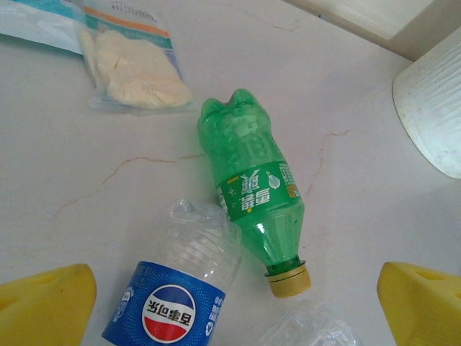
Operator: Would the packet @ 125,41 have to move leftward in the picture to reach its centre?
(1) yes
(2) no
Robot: 2
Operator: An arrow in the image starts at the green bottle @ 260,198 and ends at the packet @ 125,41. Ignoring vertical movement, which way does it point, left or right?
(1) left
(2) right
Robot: 1
